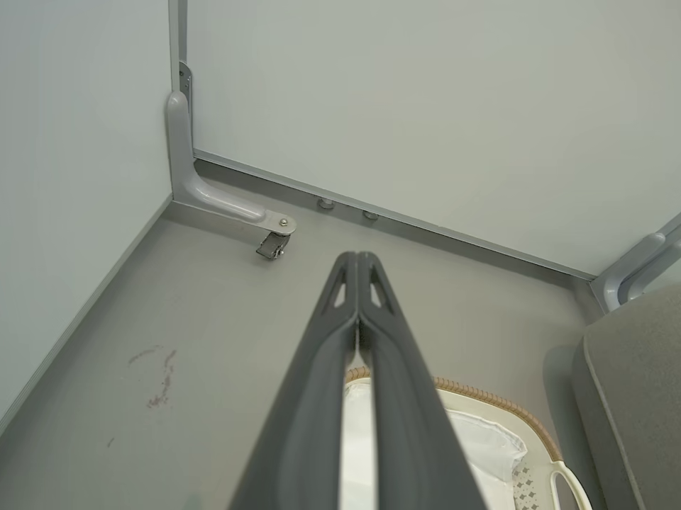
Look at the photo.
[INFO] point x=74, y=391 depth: 16.7 inches
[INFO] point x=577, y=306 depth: 31.7 inches
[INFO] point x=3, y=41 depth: 8.2 inches
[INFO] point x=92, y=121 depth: 12.6 inches
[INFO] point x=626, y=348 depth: 19.3 inches
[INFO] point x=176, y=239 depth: 23.9 inches
